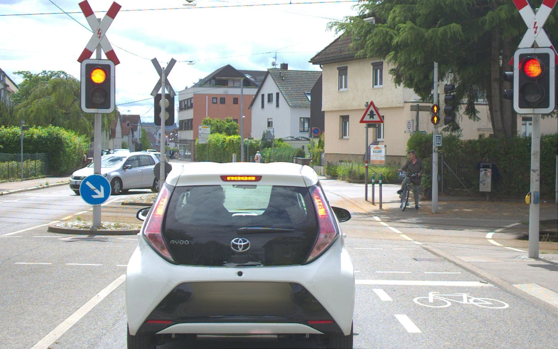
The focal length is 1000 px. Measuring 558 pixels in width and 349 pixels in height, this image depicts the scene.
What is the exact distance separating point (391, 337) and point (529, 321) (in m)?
1.68

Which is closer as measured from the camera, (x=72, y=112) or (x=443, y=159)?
(x=443, y=159)

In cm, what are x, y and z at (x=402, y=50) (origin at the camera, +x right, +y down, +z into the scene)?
(369, -351, 2921)

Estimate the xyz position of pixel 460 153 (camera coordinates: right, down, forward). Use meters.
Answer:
(5.62, -0.53, 30.57)

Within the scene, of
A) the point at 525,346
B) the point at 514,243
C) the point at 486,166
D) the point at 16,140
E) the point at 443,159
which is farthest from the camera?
the point at 16,140

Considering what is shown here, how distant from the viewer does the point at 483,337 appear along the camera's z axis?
28.3 feet

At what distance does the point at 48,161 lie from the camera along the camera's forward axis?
181 feet

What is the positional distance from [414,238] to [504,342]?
12.2m

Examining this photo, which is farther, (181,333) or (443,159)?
(443,159)

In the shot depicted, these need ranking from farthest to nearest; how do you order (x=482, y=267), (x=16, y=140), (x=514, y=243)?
1. (x=16, y=140)
2. (x=514, y=243)
3. (x=482, y=267)

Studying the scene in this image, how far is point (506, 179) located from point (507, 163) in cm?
53

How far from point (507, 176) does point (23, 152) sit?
33.8 metres

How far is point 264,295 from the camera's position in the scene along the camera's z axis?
6917 mm

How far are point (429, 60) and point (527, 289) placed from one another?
19285 millimetres

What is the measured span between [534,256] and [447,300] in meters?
5.68

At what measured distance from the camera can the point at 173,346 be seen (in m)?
7.10

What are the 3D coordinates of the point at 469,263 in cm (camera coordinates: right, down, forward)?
(286, 138, 1484)

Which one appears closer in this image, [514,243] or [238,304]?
[238,304]

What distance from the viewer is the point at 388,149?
5202 centimetres

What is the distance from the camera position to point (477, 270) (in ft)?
45.7

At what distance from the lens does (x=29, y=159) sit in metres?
55.9

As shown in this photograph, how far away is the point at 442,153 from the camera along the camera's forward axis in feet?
102

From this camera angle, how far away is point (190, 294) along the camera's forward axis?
6652 millimetres
